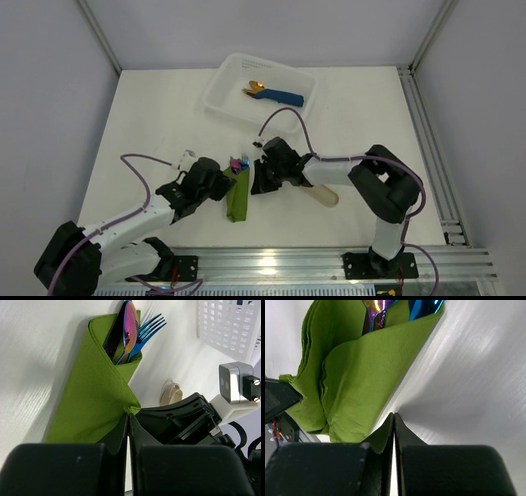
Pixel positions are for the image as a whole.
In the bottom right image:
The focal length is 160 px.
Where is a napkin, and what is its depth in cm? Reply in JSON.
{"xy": [359, 381], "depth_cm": 14.3}
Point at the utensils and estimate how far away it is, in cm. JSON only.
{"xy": [375, 310], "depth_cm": 12.0}
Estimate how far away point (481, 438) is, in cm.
11.3
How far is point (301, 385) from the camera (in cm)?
10.4
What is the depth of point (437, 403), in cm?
12.4
